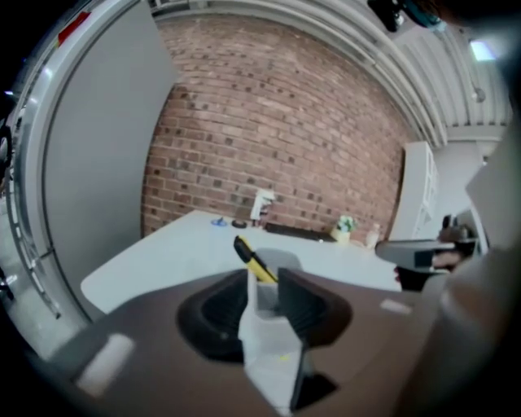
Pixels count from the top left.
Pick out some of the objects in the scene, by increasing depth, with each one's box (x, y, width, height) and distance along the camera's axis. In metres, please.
1. clear plastic bottle: [366, 223, 14, 26]; 0.602 m
2. black keyboard: [265, 223, 70, 19]; 0.607 m
3. green potted plant: [331, 215, 26, 29]; 0.634 m

